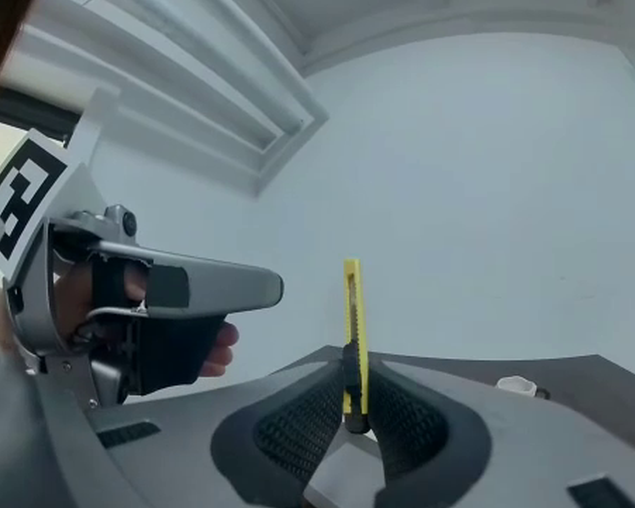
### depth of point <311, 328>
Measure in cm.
108.9 cm.

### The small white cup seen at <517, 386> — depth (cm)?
35.5 cm.

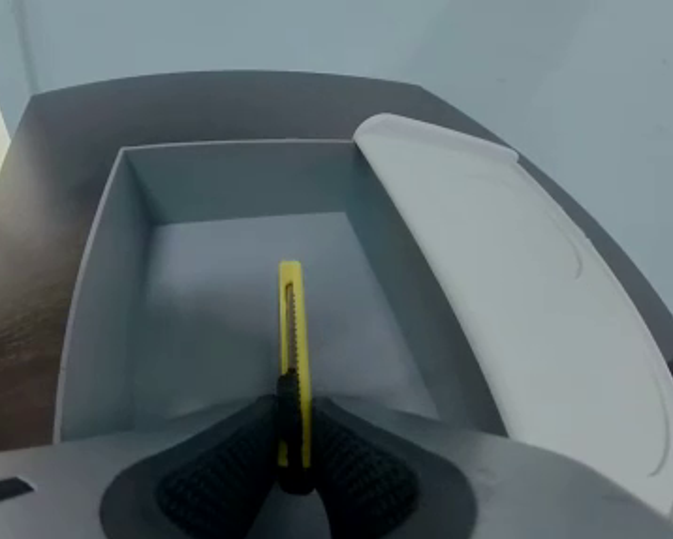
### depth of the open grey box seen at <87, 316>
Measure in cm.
7.5 cm.

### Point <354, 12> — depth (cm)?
45.3 cm.

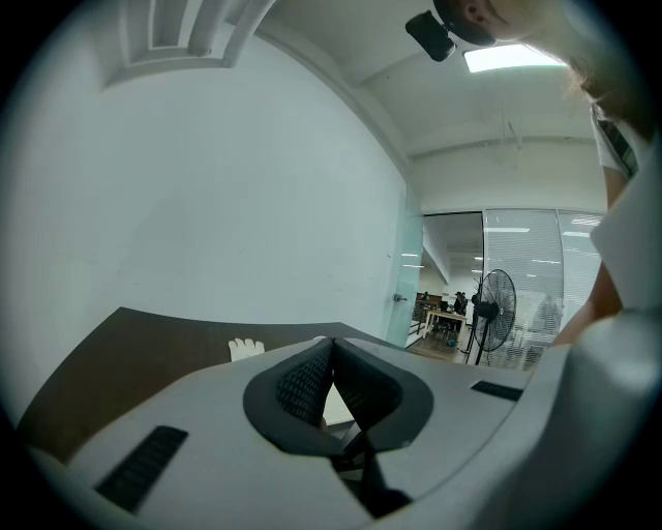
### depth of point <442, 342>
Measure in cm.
413.4 cm.

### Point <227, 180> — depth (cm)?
58.8 cm.

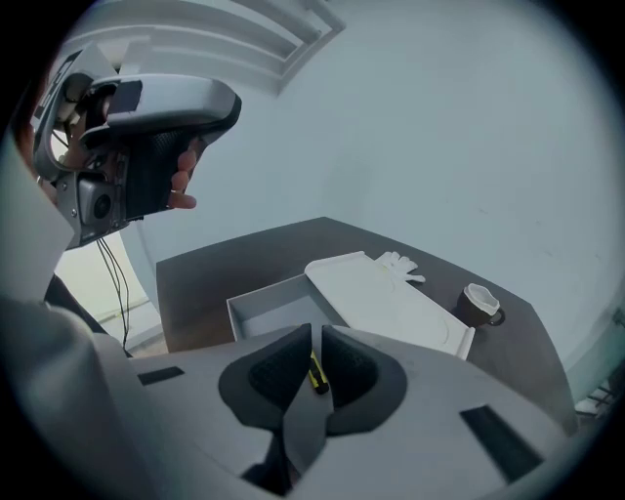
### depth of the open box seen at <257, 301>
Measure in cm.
22.2 cm.

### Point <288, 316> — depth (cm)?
24.3 cm.

